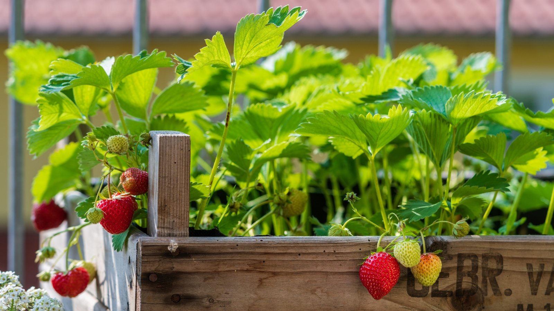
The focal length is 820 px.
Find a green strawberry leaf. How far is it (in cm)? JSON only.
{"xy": [263, 33], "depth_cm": 64.4}
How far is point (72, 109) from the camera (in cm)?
74.4
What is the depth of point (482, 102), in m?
0.656
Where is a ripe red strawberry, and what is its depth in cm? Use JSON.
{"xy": [379, 274], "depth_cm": 63.2}
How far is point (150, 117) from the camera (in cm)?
77.1
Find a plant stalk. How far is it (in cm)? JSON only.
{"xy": [219, 151], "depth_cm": 66.5}
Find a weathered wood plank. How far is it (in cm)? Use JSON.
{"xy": [169, 184], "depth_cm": 63.1}
